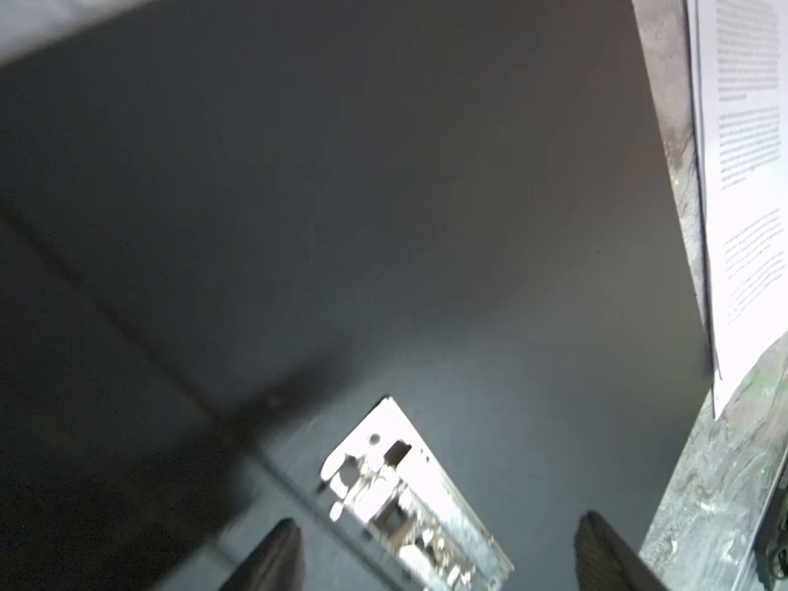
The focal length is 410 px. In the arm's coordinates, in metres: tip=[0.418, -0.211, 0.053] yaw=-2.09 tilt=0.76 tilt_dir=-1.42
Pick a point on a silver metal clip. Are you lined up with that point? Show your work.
Silver metal clip: at (387, 480)
Spot straight below the gripper: (363, 485)
Error right in the picture ≈ 0.009 m
Error up in the picture ≈ -0.001 m
Picture right, in the arm's axes = (cos(yaw), sin(yaw)) = (cos(-2.09), sin(-2.09)) = (-0.496, -0.868)
Picture up, in the arm's axes = (-sin(yaw), cos(yaw)) = (0.868, -0.496)
Move = error right · picture right + error up · picture up = 0.009 · (-0.496, -0.868) + (-0.001) · (0.868, -0.496) = (-0.005, -0.007) m
Target = tip + move = (0.418, -0.211) + (-0.005, -0.007) = (0.413, -0.218) m
Distance to move = √((-0.005)² + (-0.007)²) = 0.009 m
Lined up (within 0.02 m)? 0.009 < 0.02, so yes
